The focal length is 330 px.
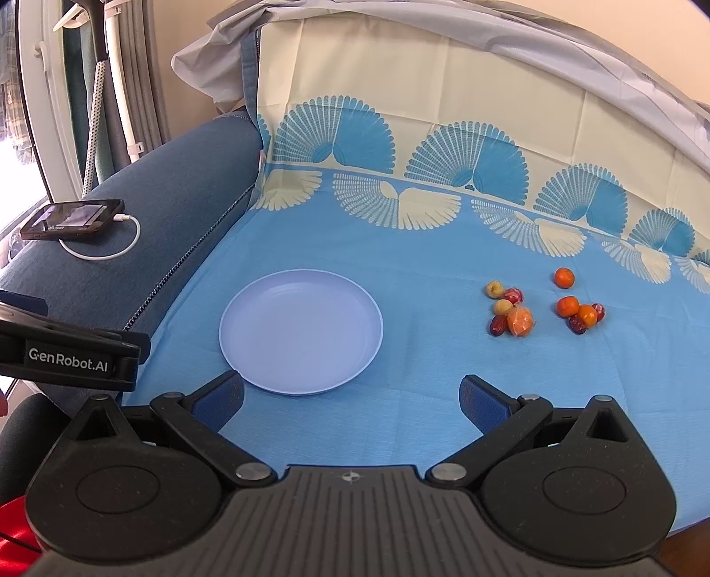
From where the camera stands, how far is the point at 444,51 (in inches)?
20.26

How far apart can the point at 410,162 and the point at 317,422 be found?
0.553m

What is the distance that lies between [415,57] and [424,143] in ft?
0.626

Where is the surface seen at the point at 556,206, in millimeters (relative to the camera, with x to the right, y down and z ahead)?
(466, -209, 637)

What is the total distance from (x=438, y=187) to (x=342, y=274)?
1.084 feet

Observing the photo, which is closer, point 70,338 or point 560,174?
point 70,338

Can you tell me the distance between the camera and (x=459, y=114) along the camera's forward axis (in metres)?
0.583

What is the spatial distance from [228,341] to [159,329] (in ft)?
0.339

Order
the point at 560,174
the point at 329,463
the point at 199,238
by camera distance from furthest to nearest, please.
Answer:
the point at 560,174
the point at 199,238
the point at 329,463

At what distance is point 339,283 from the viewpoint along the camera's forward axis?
0.455 m

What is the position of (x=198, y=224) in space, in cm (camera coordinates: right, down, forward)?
(-24.7, -11.7, 48.2)

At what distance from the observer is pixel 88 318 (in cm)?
27.8

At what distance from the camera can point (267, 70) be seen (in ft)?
1.940

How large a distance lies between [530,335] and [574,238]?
346 mm

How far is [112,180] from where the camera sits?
39.4cm

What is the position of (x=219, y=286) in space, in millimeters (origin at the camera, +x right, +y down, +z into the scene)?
(-196, -16, 460)

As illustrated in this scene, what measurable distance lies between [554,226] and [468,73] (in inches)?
14.82

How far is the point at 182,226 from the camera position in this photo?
442mm

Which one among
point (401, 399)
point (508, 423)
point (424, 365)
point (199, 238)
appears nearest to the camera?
point (508, 423)

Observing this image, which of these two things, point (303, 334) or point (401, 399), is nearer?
point (401, 399)

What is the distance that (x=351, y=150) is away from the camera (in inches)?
25.89

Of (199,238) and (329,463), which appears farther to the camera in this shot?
(199,238)

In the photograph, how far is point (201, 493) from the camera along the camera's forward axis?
47 millimetres
